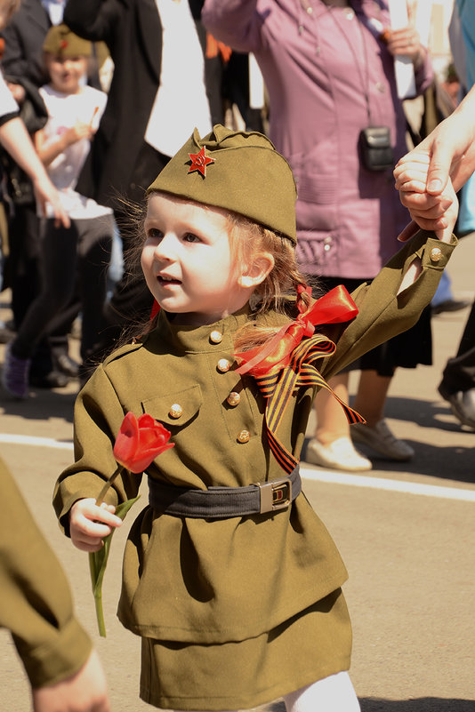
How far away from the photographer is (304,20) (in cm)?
910

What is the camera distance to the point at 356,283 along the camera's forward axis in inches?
375

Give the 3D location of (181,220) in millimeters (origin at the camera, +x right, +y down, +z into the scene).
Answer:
(-117, -285, 4791)

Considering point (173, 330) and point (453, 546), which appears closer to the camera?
point (173, 330)

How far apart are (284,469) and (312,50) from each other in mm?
4548

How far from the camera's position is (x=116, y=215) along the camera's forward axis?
1161cm

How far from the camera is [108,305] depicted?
35.9 feet

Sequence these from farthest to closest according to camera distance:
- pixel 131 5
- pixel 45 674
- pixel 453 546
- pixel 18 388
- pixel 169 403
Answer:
pixel 18 388 → pixel 131 5 → pixel 453 546 → pixel 169 403 → pixel 45 674

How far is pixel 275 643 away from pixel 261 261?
0.86 metres

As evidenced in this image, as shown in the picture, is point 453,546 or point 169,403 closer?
point 169,403

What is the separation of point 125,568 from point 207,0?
17.1 feet

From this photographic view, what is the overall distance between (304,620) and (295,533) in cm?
21

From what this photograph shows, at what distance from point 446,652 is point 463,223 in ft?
12.1

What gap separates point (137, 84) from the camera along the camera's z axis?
35.1 feet

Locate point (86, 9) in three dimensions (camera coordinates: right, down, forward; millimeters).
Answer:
(-695, -1599, 10538)

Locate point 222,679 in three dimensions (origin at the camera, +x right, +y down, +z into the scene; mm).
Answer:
(-29, 643, 4538)

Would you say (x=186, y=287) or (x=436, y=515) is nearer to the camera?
(x=186, y=287)

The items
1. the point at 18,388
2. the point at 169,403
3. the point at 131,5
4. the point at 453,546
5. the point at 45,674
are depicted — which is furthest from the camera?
the point at 18,388

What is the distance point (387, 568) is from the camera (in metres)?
7.58

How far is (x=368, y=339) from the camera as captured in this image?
16.5 ft

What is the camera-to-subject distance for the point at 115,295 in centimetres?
1079

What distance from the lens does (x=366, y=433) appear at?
10.2 m

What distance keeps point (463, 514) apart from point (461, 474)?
3.65 ft
